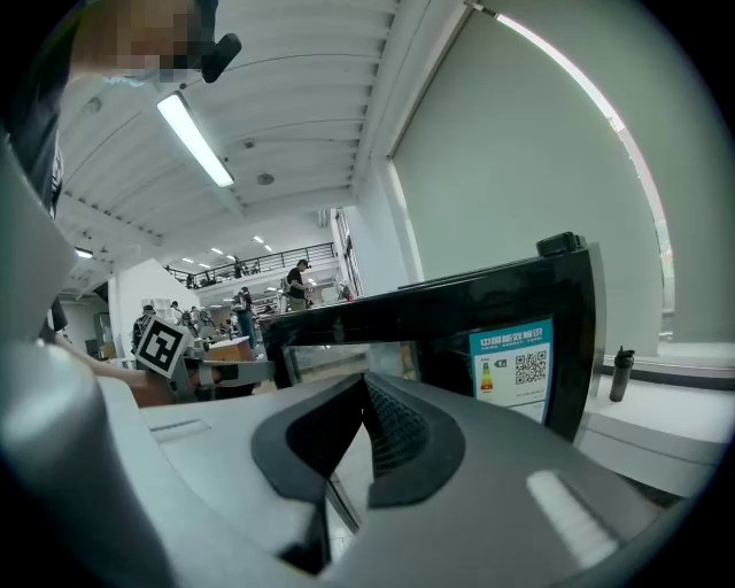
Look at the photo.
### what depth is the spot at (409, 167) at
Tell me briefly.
Looks like 150 centimeters.

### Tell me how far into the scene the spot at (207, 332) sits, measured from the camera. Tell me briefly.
The camera is 297 centimeters from the spot at (207, 332).

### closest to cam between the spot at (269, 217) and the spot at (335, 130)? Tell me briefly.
Pretty sure it's the spot at (335, 130).

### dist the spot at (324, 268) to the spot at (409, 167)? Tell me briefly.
393 centimeters

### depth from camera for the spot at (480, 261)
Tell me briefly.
Estimated at 105 centimeters.

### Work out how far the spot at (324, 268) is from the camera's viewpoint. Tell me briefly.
503 centimeters or so.

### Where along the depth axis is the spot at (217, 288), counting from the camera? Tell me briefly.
437 centimeters from the camera.

